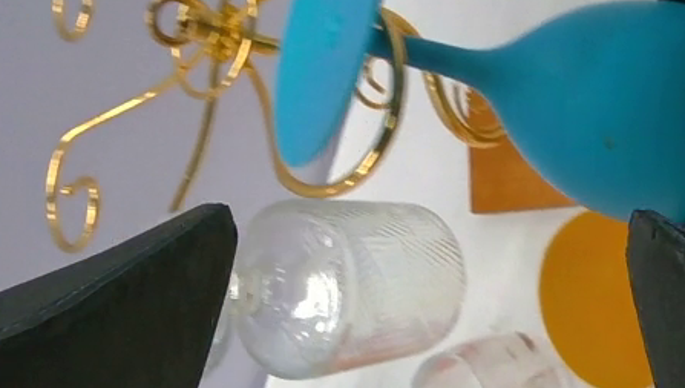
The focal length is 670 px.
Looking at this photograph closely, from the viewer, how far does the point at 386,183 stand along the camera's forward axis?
25.64 inches

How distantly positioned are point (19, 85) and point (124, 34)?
3.31 inches

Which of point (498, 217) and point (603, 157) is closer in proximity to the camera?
point (603, 157)

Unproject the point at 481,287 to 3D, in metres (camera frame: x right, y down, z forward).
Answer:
(0.119, 0.079, 0.554)

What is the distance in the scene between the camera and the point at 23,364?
86mm

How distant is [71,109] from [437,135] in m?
0.301

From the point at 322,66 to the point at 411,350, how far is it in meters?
0.143

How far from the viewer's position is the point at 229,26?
270mm

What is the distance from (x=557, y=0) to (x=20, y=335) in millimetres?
507

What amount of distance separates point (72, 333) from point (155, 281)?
0.023 metres

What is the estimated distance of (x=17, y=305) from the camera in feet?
0.314

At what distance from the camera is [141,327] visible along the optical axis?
115mm

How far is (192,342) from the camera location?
0.135m

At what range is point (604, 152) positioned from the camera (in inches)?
7.51

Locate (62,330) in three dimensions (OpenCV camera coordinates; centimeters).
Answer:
(-3.5, 1.7, 9.4)

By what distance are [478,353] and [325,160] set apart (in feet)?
1.323

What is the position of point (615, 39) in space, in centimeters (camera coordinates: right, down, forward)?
(8.2, -4.6, 18.7)

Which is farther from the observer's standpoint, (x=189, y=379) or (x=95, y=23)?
(x=95, y=23)

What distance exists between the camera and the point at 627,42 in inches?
7.30

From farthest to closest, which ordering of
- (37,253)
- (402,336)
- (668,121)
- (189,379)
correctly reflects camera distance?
1. (37,253)
2. (402,336)
3. (668,121)
4. (189,379)

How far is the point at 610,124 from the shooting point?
0.186 m

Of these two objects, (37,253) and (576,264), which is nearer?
(576,264)

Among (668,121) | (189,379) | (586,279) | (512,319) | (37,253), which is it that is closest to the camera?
(189,379)
